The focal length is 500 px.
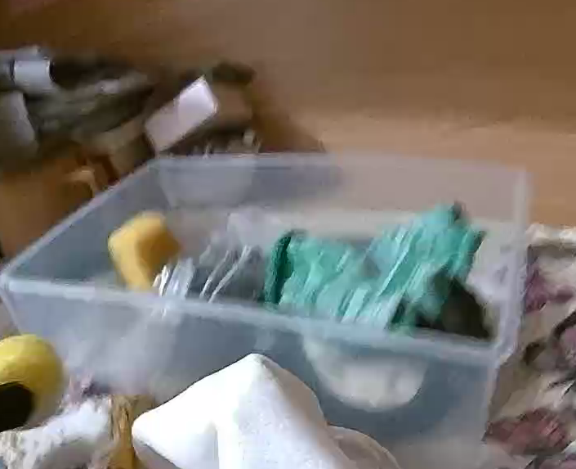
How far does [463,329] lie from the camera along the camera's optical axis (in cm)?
18.6

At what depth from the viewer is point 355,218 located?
1.169 ft

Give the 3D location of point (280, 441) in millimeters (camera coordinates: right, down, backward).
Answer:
(-1, 41, -96)

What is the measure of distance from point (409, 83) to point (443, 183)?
6.62 inches

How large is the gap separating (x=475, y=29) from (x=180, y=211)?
27.8 centimetres

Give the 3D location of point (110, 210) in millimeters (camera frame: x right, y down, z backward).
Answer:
(-114, -19, -315)

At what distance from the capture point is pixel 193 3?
434 mm

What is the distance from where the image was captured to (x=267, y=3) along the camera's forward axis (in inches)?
16.41

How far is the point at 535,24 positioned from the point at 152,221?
0.328m

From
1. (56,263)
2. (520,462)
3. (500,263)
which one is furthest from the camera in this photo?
(500,263)

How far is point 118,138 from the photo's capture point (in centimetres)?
41.3

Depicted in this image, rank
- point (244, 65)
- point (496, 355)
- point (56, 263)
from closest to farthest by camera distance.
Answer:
point (496, 355), point (56, 263), point (244, 65)

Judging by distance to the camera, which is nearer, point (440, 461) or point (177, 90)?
point (440, 461)

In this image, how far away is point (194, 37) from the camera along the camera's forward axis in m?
0.451

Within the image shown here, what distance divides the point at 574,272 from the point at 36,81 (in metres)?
0.420

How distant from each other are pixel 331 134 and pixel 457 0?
16.9 centimetres

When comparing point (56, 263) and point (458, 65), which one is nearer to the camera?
point (56, 263)

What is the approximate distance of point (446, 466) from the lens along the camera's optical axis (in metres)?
0.175

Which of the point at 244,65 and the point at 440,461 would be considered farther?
the point at 244,65

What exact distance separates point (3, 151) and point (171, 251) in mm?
236

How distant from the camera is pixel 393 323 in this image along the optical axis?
0.562 feet

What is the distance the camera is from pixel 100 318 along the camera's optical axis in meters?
0.217

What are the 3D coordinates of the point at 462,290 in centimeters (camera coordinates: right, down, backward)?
(6.8, 2.0, -19.0)
